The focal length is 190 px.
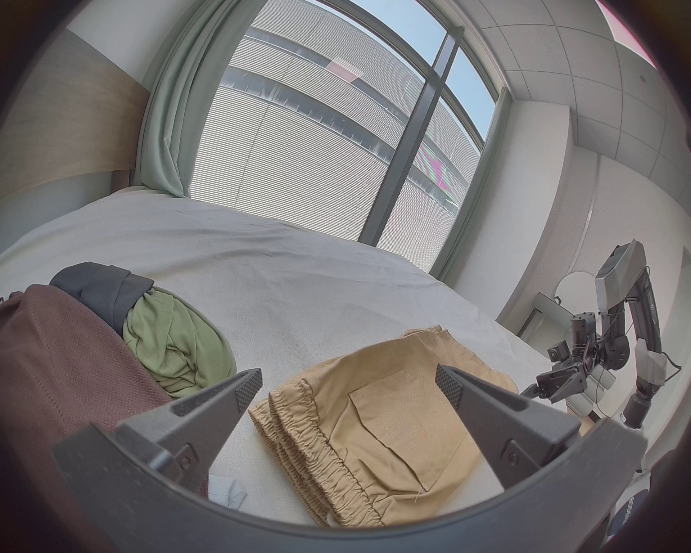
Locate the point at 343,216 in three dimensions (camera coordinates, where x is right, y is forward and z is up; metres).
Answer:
(-0.016, 1.384, 0.464)

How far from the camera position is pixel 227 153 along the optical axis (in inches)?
30.50

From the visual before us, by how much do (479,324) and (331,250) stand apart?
73.3 cm

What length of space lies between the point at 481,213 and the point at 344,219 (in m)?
1.53

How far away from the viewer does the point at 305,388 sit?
5.15 inches

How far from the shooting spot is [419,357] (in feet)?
0.97

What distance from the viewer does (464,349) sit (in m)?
0.40

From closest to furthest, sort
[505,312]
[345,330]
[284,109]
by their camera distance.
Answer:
1. [345,330]
2. [284,109]
3. [505,312]

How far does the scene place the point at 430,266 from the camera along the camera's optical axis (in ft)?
6.54

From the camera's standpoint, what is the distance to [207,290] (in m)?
0.26

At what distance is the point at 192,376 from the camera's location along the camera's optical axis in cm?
13.1

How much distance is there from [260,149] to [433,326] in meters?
1.17

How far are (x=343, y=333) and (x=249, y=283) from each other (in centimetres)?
20.2

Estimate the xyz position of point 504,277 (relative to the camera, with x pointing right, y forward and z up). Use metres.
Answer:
(1.588, 1.518, -0.007)

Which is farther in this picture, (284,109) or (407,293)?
(284,109)

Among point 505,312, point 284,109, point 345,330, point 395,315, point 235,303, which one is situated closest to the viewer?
point 235,303

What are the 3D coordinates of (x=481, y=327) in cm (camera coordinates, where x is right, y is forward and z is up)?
(57.1, 66.3, -21.0)

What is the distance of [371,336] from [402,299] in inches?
11.38

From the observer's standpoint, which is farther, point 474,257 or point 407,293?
point 474,257

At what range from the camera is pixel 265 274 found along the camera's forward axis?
391 mm

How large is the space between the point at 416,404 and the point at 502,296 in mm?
1983

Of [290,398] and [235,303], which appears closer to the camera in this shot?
[290,398]

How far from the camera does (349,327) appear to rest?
342 mm
